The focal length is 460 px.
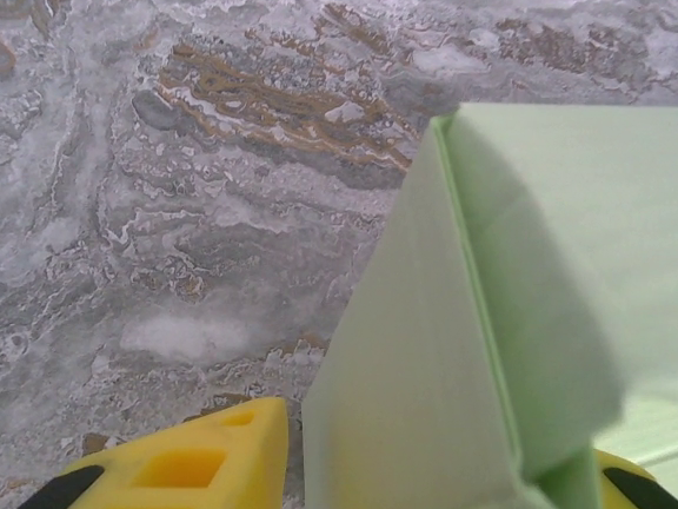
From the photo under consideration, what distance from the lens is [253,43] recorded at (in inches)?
6.55

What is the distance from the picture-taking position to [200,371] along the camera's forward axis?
128 mm

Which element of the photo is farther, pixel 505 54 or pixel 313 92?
pixel 505 54

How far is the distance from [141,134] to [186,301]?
5.3cm

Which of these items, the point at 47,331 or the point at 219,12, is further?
the point at 219,12

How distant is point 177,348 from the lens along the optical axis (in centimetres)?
12.7

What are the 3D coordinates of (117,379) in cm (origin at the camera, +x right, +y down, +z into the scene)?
(-5.7, 3.2, 12.0)

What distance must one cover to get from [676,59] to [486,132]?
29.8 cm

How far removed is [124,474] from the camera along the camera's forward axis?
2.47 inches

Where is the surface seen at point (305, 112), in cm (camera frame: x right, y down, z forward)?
(-1.2, -5.1, 16.6)

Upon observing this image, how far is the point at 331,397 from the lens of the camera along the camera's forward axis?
0.365 feet

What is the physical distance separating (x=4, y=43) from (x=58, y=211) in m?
0.055

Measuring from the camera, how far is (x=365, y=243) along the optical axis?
15.9cm

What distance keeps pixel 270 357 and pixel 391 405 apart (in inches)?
2.48

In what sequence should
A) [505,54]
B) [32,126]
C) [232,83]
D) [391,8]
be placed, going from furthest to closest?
[505,54]
[391,8]
[232,83]
[32,126]

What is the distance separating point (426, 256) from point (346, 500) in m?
0.059

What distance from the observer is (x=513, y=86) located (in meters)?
0.214

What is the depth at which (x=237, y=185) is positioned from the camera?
0.148 m

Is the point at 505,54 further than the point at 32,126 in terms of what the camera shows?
Yes

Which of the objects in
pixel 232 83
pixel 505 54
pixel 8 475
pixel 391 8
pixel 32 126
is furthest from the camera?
pixel 505 54

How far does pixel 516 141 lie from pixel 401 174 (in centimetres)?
10.5

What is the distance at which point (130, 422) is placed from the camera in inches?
4.65

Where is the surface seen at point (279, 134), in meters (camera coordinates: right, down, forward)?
(-0.020, -0.041, 0.159)
